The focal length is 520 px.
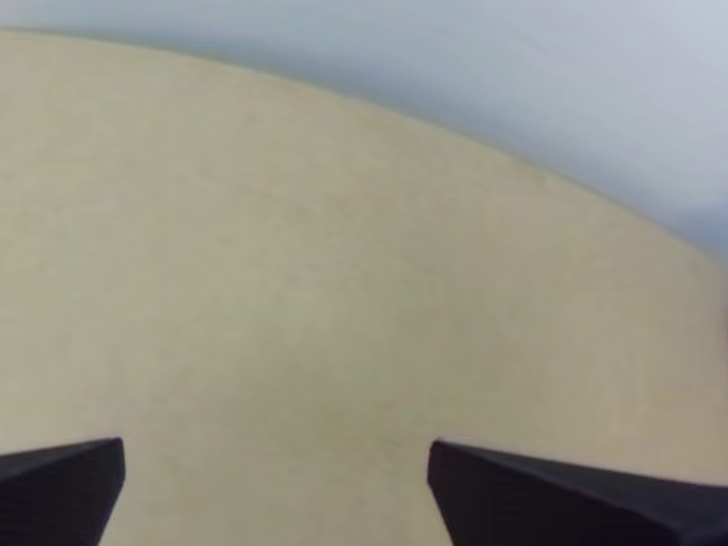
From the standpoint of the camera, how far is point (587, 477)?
7.0 centimetres

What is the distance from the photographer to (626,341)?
47.4cm

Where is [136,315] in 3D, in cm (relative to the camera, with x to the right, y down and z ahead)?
(-13.8, 2.5, 29.5)

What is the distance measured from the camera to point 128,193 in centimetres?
33.5

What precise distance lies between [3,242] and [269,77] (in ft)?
0.90

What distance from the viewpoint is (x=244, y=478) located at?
10.83 inches

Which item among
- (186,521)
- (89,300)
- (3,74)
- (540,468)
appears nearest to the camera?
(540,468)

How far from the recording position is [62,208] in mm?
309

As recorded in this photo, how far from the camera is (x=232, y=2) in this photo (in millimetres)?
405

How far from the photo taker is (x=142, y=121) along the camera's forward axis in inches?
14.59

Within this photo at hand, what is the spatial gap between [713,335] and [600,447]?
0.32 metres

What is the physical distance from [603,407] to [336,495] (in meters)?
0.26

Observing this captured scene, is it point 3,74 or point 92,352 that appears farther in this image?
point 3,74

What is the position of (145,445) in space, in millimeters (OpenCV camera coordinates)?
(-121, 96, 261)

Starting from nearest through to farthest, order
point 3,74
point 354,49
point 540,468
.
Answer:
1. point 540,468
2. point 3,74
3. point 354,49

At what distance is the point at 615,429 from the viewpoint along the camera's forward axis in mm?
413

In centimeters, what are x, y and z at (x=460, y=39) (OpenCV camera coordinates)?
(9.8, -22.1, 45.7)

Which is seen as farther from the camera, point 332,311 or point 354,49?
point 354,49

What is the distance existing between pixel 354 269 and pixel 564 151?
345 millimetres

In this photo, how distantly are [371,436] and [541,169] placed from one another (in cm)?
37.2

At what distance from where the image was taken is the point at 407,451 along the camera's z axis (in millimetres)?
324

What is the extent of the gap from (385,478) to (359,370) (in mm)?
73

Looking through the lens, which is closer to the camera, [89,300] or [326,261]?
[89,300]
